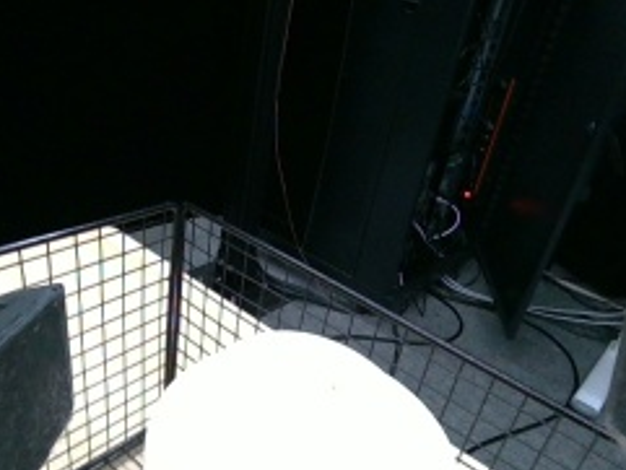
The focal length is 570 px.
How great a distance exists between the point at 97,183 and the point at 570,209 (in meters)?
1.16

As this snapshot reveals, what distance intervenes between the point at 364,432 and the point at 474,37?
1525 millimetres

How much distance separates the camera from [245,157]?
1.58 m

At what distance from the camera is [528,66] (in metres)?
1.76

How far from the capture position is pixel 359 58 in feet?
5.06

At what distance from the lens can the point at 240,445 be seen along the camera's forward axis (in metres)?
0.14

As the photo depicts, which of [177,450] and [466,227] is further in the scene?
[466,227]

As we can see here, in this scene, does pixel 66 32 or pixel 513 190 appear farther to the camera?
pixel 513 190

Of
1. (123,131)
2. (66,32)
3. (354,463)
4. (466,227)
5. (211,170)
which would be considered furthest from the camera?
(466,227)

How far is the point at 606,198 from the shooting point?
65.29 inches

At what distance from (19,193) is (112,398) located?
0.97m

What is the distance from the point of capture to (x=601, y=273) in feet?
5.68

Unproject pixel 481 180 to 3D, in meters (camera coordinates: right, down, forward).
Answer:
(0.565, -0.181, 1.945)

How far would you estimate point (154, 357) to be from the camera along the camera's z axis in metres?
0.43

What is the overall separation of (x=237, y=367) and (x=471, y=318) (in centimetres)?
181.0

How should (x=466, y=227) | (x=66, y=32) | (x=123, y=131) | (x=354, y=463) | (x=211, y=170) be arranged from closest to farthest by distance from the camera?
(x=354, y=463)
(x=66, y=32)
(x=123, y=131)
(x=211, y=170)
(x=466, y=227)

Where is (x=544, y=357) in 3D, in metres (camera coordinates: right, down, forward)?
(0.703, 0.375, 1.744)

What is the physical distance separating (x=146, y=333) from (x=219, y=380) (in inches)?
12.52

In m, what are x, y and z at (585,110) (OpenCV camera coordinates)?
(0.665, -0.303, 1.431)

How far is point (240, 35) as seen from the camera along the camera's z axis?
1.47 meters

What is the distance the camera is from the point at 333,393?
0.510 feet

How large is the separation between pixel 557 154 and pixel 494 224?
41.0 cm

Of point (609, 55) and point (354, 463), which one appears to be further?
point (609, 55)
